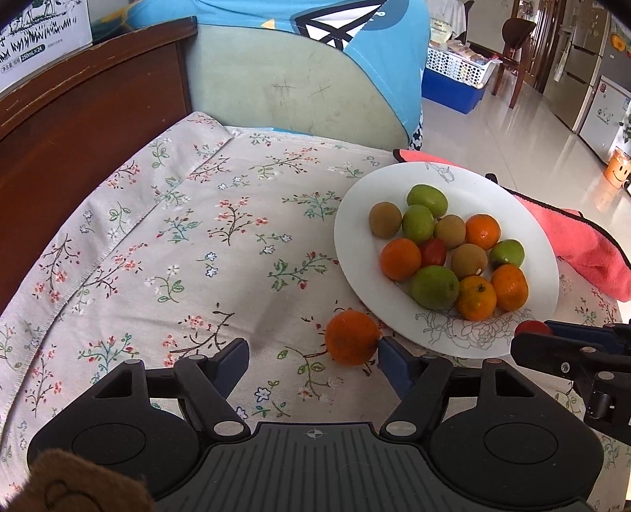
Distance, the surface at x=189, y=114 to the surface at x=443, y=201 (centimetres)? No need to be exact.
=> approx. 37 cm
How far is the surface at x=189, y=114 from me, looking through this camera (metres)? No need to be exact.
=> approx. 0.37 m
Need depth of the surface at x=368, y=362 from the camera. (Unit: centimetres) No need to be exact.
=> approx. 18 cm
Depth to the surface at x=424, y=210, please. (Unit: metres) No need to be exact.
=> approx. 0.22 m
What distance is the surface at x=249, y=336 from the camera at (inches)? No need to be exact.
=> approx. 7 in
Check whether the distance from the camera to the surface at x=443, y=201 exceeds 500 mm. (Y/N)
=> N
